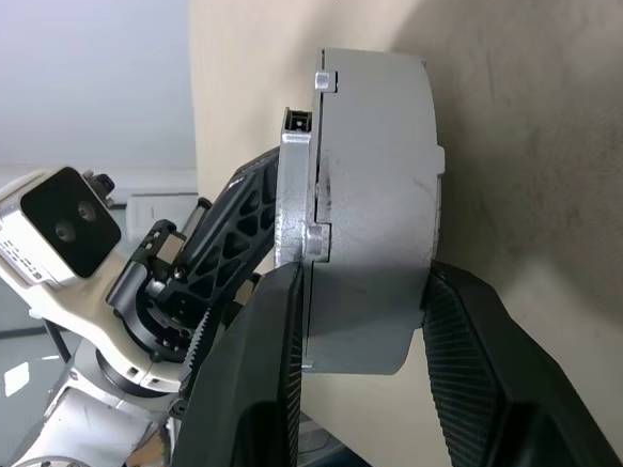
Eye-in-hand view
**Question:** distance from camera to the grey motor housing located at <369, 206>?
**Answer:** Roughly 3.3 inches.

**Question:** In three-dimensional space, how far apart are the grey motor housing located at <369, 206> and point <406, 73>?
**Answer:** roughly 1.4 inches

**Question:** What is the distance between point <314, 190> and point <462, 300>, measured point to point?
**Answer:** About 1.4 inches.

**Question:** Depth of point <280, 169> from the viewer?
**Answer:** 3.7 inches or so.

**Question:** What's the depth to point <314, 190>?
**Answer:** Approximately 3.3 inches.

**Question:** At what distance from the camera does point <332, 59> appear?
**Answer:** Point <332, 59> sits about 3.9 inches away.

**Question:** For the log: distance between point <280, 169> and point <327, 229>?
**Answer:** ~0.8 inches

